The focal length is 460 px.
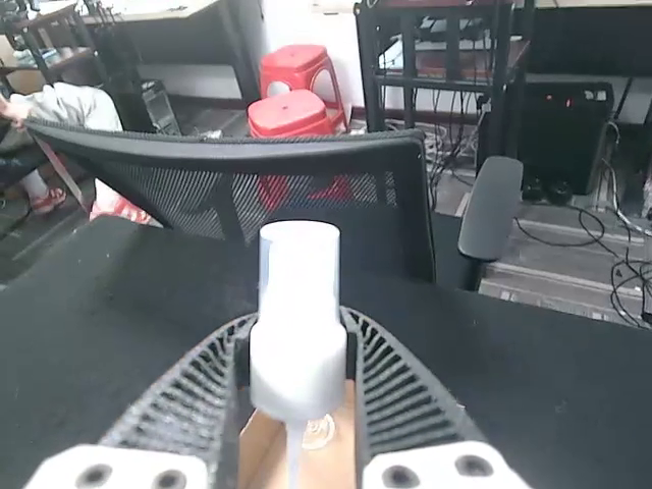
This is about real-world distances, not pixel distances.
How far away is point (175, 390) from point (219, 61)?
6.821 feet

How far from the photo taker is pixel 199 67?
2.15 metres

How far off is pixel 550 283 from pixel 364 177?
97.7 cm

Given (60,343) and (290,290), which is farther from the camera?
(60,343)

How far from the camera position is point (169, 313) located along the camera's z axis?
1.699ft

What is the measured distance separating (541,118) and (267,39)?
1.17 meters

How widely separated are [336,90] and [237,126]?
1.827ft

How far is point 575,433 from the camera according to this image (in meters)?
0.36

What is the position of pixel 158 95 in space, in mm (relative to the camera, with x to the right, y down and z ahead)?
(-706, -630, 2029)

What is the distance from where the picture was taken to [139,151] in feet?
1.44

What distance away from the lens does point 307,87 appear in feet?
5.76

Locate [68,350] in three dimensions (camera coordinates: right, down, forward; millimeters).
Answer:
(-272, 121, 503)

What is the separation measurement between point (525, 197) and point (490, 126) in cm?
41.2

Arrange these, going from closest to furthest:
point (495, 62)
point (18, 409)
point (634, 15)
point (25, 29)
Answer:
1. point (18, 409)
2. point (495, 62)
3. point (634, 15)
4. point (25, 29)

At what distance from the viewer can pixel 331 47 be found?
184.9cm

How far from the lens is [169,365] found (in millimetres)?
467

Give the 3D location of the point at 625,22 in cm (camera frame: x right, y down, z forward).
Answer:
(80.1, -56.8, 120.6)

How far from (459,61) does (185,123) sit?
5.202ft

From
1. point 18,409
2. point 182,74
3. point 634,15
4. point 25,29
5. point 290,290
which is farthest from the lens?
point 182,74

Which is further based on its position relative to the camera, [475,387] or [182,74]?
[182,74]

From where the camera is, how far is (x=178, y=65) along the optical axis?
7.068 ft

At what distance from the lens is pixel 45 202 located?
75.69 inches

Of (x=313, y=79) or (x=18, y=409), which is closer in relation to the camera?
(x=18, y=409)
